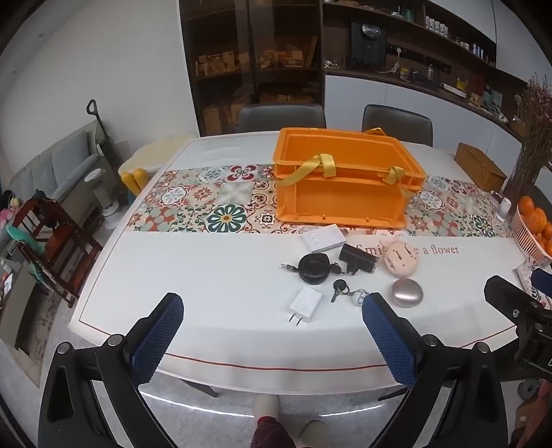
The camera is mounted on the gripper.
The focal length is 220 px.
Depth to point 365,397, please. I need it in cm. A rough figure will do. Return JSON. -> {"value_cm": 70}
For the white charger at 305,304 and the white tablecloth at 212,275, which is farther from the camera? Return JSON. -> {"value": "white tablecloth"}
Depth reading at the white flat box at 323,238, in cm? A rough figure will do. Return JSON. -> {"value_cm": 41}
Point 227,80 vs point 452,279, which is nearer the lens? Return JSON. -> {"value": "point 452,279"}
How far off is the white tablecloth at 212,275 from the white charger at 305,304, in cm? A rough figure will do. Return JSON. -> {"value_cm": 18}
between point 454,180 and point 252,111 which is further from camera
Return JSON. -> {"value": "point 252,111"}
